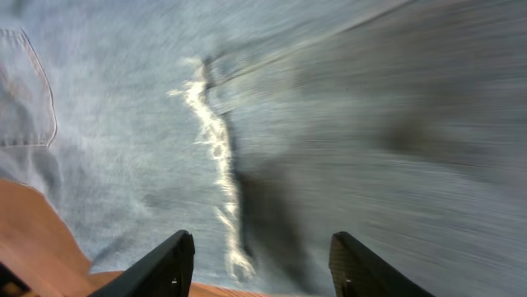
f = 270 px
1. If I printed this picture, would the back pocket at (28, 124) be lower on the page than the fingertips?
No.
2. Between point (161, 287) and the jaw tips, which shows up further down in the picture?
In the picture, point (161, 287) appears further down.
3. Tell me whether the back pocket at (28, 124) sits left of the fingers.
yes
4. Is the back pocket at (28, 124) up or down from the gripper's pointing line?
Move down.
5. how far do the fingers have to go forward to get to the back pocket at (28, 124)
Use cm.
That'd be 21.8 cm.
